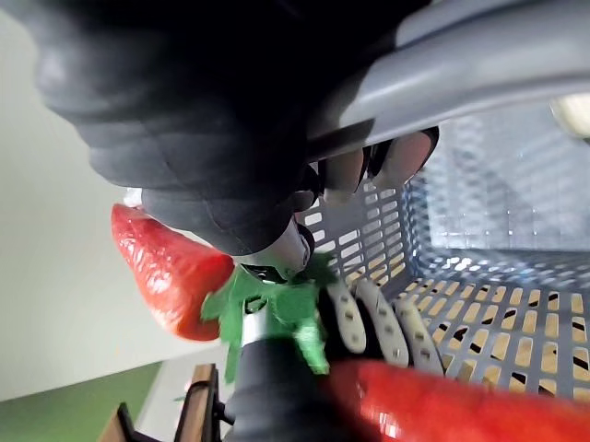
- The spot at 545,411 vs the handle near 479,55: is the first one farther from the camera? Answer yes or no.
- yes
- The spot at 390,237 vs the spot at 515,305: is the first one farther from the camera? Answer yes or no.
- yes
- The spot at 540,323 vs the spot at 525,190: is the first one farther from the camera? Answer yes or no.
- no
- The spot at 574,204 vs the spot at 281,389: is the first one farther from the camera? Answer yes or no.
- yes
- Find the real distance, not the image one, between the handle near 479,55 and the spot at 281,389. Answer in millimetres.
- Approximately 122 millimetres.
